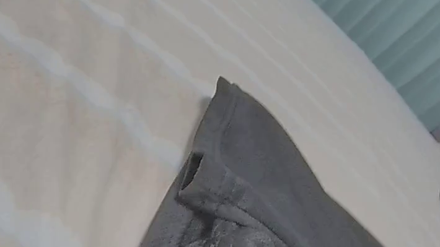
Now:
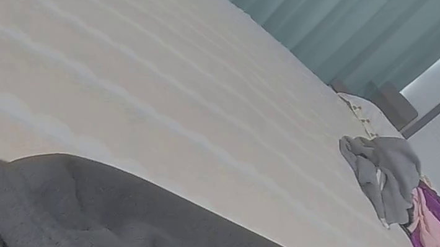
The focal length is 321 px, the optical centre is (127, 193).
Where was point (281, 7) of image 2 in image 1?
[393, 46]
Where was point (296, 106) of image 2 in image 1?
[405, 147]
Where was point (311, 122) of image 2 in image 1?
[417, 166]
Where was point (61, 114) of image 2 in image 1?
hidden
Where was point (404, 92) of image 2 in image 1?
out of view
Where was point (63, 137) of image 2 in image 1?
hidden
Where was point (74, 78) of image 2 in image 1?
[248, 81]
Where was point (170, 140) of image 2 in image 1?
[318, 151]
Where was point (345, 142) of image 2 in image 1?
out of view
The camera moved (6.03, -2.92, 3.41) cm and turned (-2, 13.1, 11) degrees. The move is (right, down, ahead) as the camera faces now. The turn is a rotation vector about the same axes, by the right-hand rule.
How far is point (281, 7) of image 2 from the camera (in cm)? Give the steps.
Match in image 1: (393, 46)
Lens distortion: too large to triangulate
Estimated depth ≈ 133.0 cm
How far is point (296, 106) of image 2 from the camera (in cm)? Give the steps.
Match in image 1: (405, 147)
Lens distortion: too large to triangulate
Estimated depth ≈ 57.7 cm
